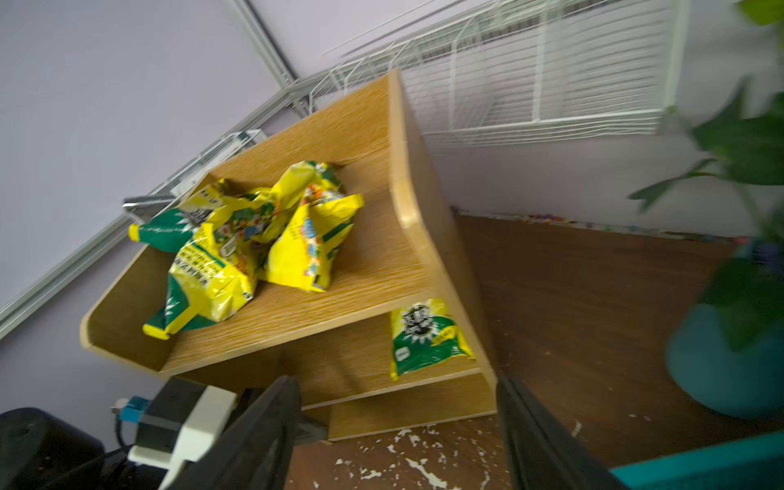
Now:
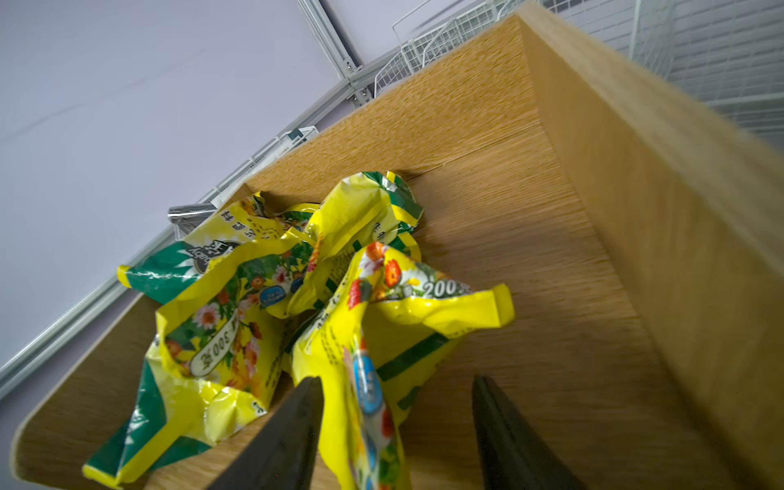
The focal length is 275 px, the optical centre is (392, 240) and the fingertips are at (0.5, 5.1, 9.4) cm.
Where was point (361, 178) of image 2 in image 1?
[303, 164]
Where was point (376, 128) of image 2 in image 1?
[312, 134]
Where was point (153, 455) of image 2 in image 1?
[184, 321]
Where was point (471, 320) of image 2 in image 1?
[350, 206]
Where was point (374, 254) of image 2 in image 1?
[312, 188]
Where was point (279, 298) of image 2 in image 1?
[256, 233]
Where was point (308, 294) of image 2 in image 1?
[274, 229]
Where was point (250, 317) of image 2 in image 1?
[239, 243]
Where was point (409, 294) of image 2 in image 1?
[326, 200]
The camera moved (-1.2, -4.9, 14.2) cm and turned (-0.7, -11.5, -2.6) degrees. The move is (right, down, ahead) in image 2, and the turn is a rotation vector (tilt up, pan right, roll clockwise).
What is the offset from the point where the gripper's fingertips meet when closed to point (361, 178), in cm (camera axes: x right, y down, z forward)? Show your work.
Same point in image 1: (303, 164)
Lens distortion: small, but non-square pixels can throw off triangulation
Depth by eye ≈ 19.3 cm
Right of the camera ≈ -2.1 cm
Down from the camera ≈ -4.0 cm
From the fingertips = (right, down, depth) - fingertips = (-2.1, -4.0, 19.3) - (0.5, 5.1, 9.4) = (-2.6, -9.1, 9.9) cm
Would closing now pinch that exact spot? no
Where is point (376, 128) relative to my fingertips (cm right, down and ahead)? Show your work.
Same point in image 1: (312, 134)
Lens distortion: small
Corrected for the turn = (312, 134) rotated by (0.7, 11.5, 2.6) degrees = (374, 132)
Disparity in y = 132 - 128 = 4 px, too small to triangulate
Depth by eye ≈ 25.2 cm
Right of the camera ≈ -1.4 cm
Down from the camera ≈ -9.5 cm
From the fingertips = (right, down, depth) - fingertips = (-1.4, -9.5, 25.2) - (0.5, 5.1, 9.4) = (-1.9, -14.6, 15.8) cm
Would closing now pinch that exact spot? no
